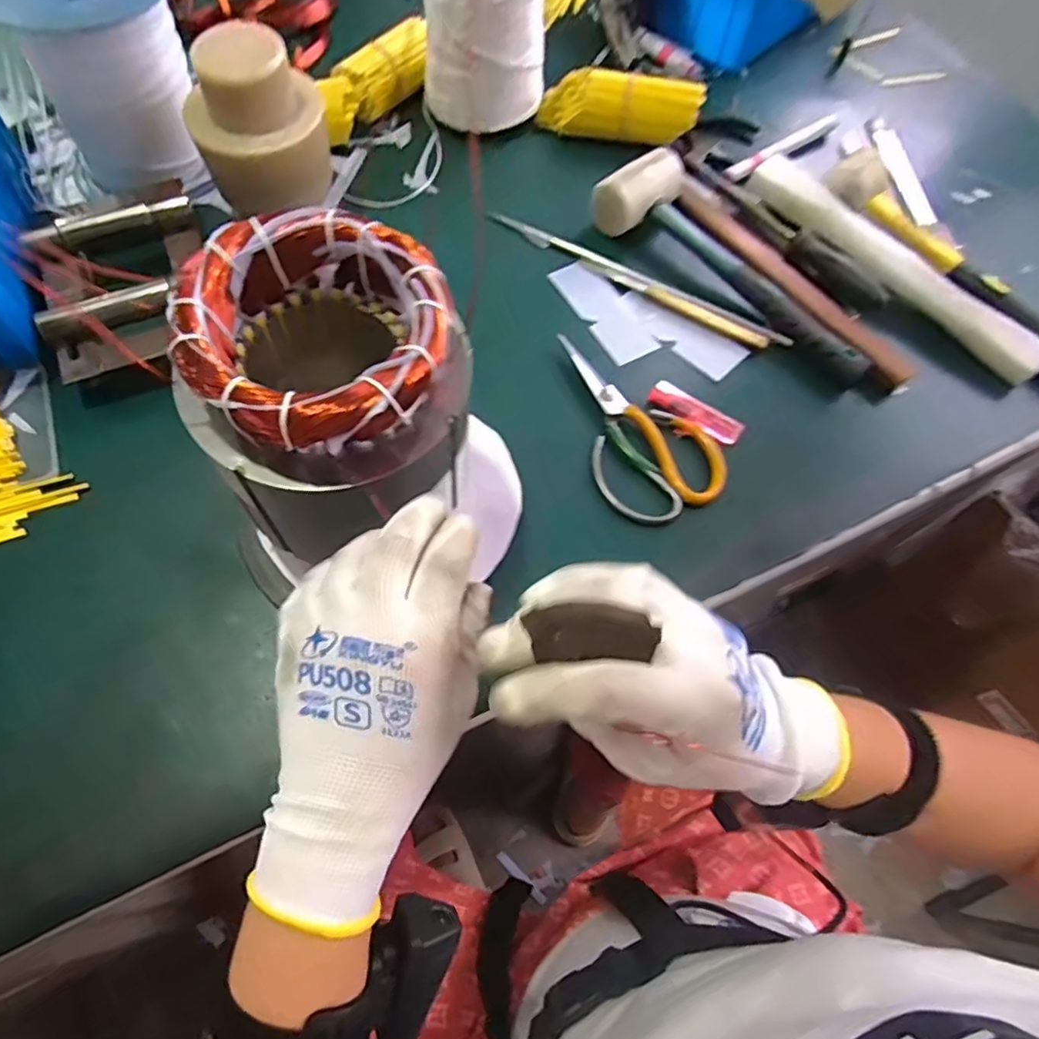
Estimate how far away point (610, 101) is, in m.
0.574
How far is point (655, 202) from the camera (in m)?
0.508
